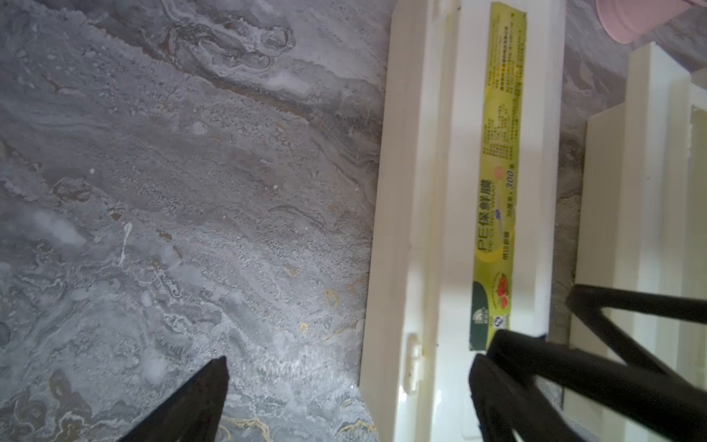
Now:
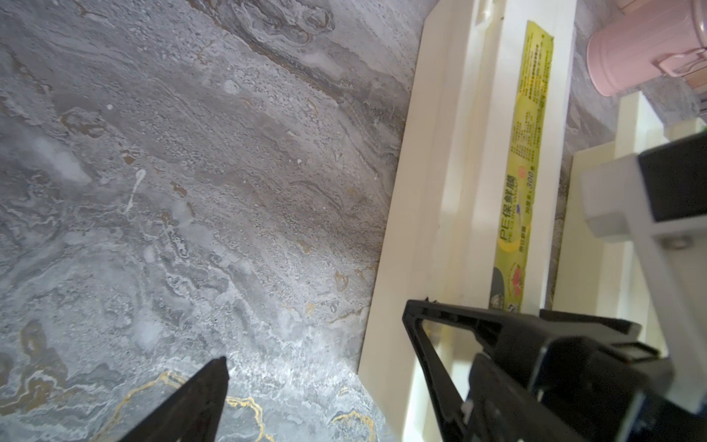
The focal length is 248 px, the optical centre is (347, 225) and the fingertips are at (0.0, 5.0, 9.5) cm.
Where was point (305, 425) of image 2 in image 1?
[312, 438]
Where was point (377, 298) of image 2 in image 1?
[369, 311]
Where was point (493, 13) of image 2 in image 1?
[449, 5]
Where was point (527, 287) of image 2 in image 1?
[516, 295]
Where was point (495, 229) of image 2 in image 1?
[470, 242]
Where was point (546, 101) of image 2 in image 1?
[522, 87]
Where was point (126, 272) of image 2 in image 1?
[128, 318]
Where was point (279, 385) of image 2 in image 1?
[282, 404]
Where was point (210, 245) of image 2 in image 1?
[200, 282]
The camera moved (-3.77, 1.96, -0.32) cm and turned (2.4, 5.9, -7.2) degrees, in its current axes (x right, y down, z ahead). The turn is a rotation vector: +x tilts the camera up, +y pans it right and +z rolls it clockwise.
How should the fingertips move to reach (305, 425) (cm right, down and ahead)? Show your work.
Same point in image 1: (312, 438)
Lens distortion: small
Corrected for the turn = (312, 438) rotated by (-2.4, -5.9, 7.2) degrees = (255, 455)
Parallax in x = 255 - 305 = -50 px
Pixels from centre = 255 - 347 = -92 px
Depth = (focal length · move right - pixels from centre · move ahead) / parallax = (248 · (-3.77) - (-92) · (-0.32)) / (-50) = (-934.96 - 29.44) / (-50) = -964.4 / (-50) = 19.3 cm
Right of the camera ≈ -3.2 cm
Down from the camera ≈ 14.6 cm
Offset = (right, down, depth) - fingertips = (-3.2, 14.6, 19.3) - (0.0, 5.0, 9.5) = (-3.2, 9.6, 9.8) cm
Between the fingers? no
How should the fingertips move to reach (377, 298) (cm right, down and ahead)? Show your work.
Same point in image 1: (369, 311)
Lens distortion: small
Corrected for the turn = (369, 311) rotated by (-2.4, -5.9, 7.2) degrees = (332, 323)
Parallax in x = 332 - 377 = -45 px
Pixels from centre = 332 - 347 = -15 px
Depth = (focal length · move right - pixels from centre · move ahead) / parallax = (248 · (-3.77) - (-15) · (-0.32)) / (-45) = (-934.96 - 4.8) / (-45) = -939.76 / (-45) = 20.9 cm
Right of the camera ≈ 2.6 cm
Down from the camera ≈ 5.7 cm
Offset = (right, down, depth) - fingertips = (2.6, 5.7, 20.9) - (0.0, 5.0, 9.5) = (2.6, 0.7, 11.4) cm
Between the fingers? no
